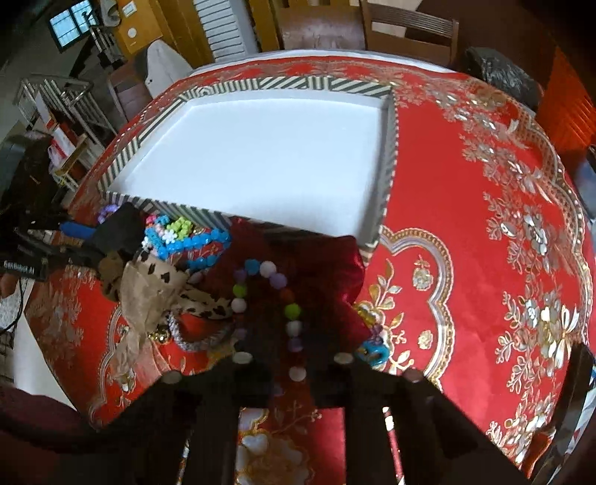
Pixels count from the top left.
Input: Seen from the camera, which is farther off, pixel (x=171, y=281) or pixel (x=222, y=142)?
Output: My answer is pixel (x=222, y=142).
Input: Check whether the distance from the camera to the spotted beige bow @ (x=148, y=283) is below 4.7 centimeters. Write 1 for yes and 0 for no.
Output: 0
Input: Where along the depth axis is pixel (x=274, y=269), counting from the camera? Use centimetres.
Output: Close to 12.4 centimeters.
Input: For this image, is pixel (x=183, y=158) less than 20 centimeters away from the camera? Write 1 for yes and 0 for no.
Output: 0
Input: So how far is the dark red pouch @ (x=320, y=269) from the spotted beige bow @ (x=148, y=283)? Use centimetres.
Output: roughly 9.2 centimeters
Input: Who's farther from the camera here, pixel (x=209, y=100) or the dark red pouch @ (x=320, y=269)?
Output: Pixel (x=209, y=100) lies farther out.
